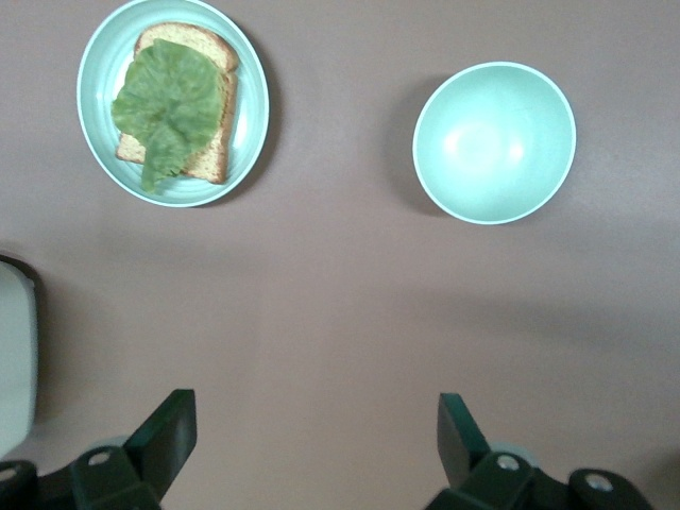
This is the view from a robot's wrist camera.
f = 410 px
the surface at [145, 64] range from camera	393 millimeters
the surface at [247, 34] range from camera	405 millimeters
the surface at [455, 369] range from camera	453 millimeters
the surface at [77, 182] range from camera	457 millimeters
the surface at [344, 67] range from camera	402 millimeters
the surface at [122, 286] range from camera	477 millimeters
